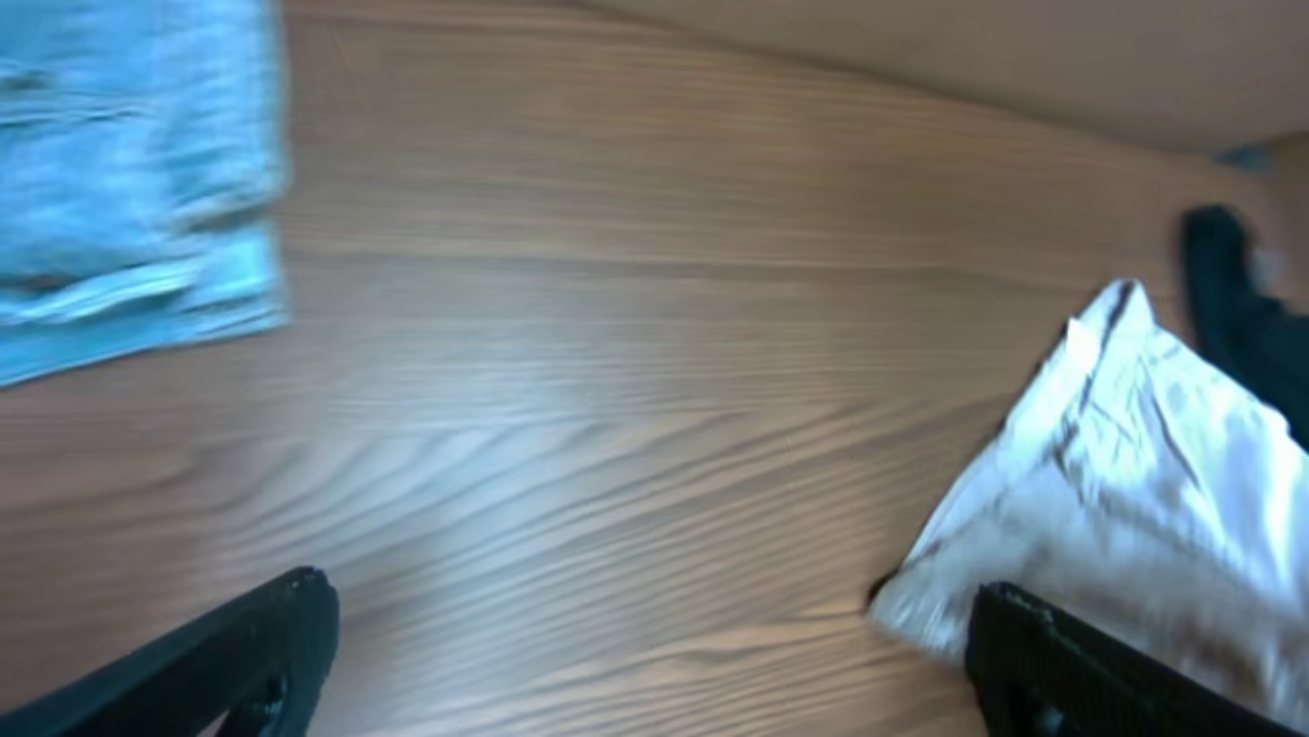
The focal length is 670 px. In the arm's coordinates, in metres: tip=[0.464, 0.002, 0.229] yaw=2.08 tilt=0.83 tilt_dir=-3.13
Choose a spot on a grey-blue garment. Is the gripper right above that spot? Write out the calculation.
Grey-blue garment: pixel (144, 170)
Spot straight below the gripper: (415, 559)
Offset right in the picture ≈ -0.110 m
Offset up in the picture ≈ 0.129 m
Picture right, in the arm's axes = (cos(yaw), sin(yaw)) = (cos(2.08), sin(2.08)) = (-0.487, 0.873)
Picture up, in the arm's axes = (-sin(yaw), cos(yaw)) = (-0.873, -0.487)
Move = offset right * picture right + offset up * picture up = -0.110 * (-0.487, 0.873) + 0.129 * (-0.873, -0.487) = (-0.059, -0.159) m
Goal = tip + move = (0.464, 0.002) + (-0.059, -0.159) = (0.405, -0.157) m
Length of the move = sqrt((-0.059)^2 + (-0.159)^2) = 0.170 m
Lined up (within 0.02 m)? 0.170 >= 0.02, so no
